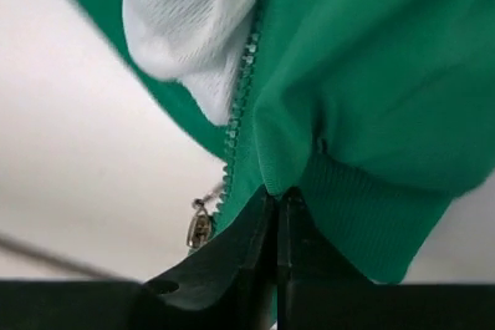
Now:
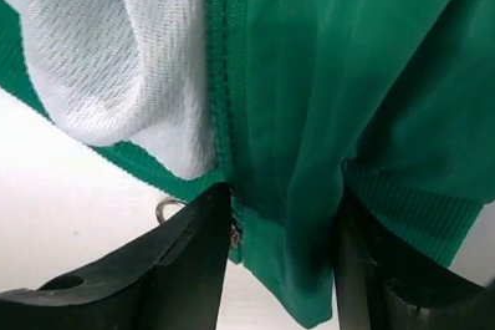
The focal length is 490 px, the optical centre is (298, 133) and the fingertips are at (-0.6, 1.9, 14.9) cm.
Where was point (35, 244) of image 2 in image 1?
[68, 178]
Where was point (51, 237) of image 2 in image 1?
[81, 176]
